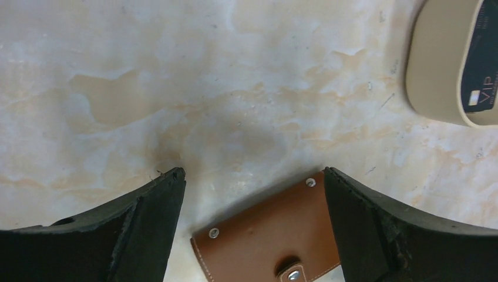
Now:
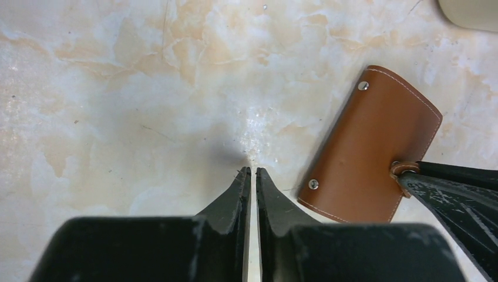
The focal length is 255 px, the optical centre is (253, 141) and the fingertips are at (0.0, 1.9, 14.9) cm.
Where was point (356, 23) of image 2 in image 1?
[328, 124]
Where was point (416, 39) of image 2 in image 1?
[386, 129]
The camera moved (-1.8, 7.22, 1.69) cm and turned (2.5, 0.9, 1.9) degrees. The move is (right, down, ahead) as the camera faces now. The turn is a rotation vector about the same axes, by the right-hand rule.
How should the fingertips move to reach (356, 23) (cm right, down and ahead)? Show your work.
Same point in image 1: (328, 124)
Lens distortion: small
With the camera's turn undone = (328, 124) rotated by (-2.5, -0.9, -1.9) degrees = (323, 133)
Disparity in y = 133 − 23 = 110 px
Pixels from centre = 133 − 141 = -8 px
Depth = (focal length × move down − pixels from centre × move ahead) / disparity = (255 × 7.22 − (-8) × 1.69) / 110 = (1841.1 − (-13.52)) / 110 = 1854.62 / 110 = 16.9 cm
Right of the camera ≈ 6.9 cm
Down from the camera ≈ -7.9 cm
Offset = (right, down, depth) − fingertips = (6.9, -7.9, 16.9) − (0.0, 1.9, 14.9) = (6.9, -9.8, 2.0) cm
Between the fingers? no
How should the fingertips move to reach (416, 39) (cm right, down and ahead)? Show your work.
Same point in image 1: (386, 129)
Lens distortion: small
With the camera's turn undone = (386, 129) rotated by (-2.5, -0.9, -1.9) degrees = (380, 136)
Disparity in y = 136 − 39 = 97 px
Pixels from centre = 136 − 141 = -5 px
Depth = (focal length × move down − pixels from centre × move ahead) / disparity = (255 × 7.22 − (-5) × 1.69) / 97 = (1841.1 − (-8.45)) / 97 = 1849.55 / 97 = 19.1 cm
Right of the camera ≈ 12.4 cm
Down from the camera ≈ -7.8 cm
Offset = (right, down, depth) − fingertips = (12.4, -7.8, 19.1) − (0.0, 1.9, 14.9) = (12.4, -9.7, 4.2) cm
Between the fingers? no
